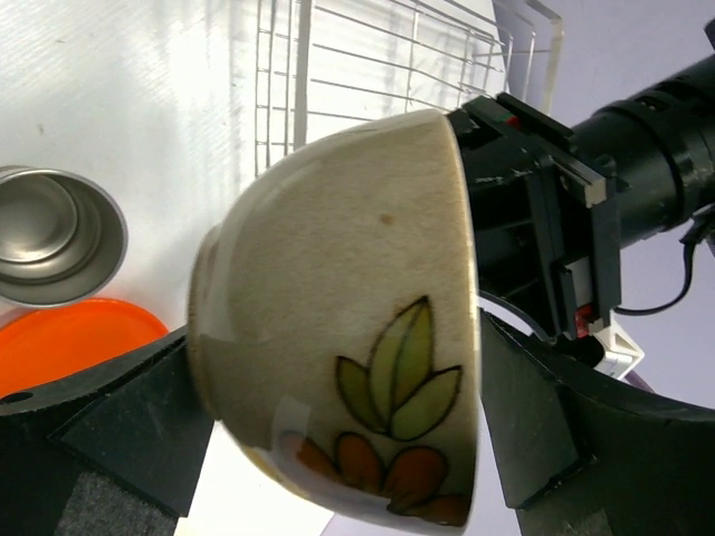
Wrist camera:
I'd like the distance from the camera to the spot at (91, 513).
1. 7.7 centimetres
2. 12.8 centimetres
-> 1
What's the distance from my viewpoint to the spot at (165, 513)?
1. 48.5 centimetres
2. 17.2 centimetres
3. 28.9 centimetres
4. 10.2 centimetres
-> 4
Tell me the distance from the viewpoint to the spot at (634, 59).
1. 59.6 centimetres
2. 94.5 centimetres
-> 1
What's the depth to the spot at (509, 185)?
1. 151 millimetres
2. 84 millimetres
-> 1
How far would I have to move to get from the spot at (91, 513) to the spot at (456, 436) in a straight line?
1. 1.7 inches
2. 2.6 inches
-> 2
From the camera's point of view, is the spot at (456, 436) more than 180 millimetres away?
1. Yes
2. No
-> 2
